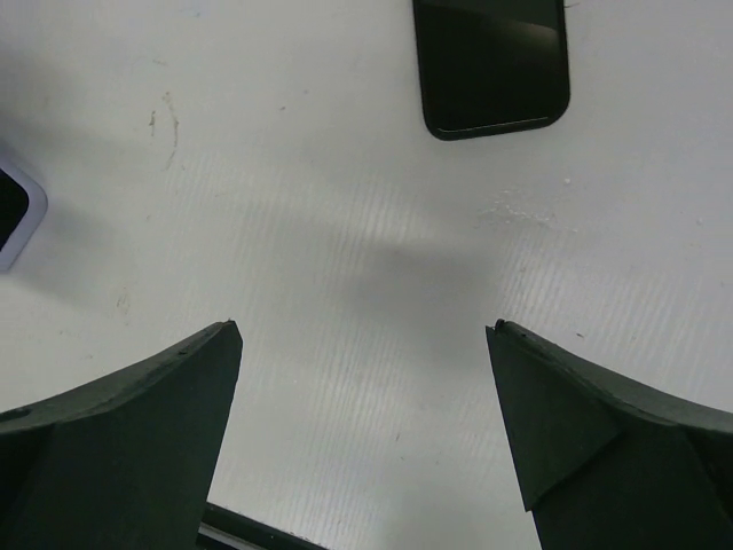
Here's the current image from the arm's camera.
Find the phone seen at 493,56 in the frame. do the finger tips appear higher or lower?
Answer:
In the frame, the finger tips appear lower than the phone seen at 493,56.
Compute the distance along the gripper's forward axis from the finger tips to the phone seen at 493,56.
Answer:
The forward offset of the phone seen at 493,56 from the gripper's fingertips along the gripper's axis is 15.4cm.
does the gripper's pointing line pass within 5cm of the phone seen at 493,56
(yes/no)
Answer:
no
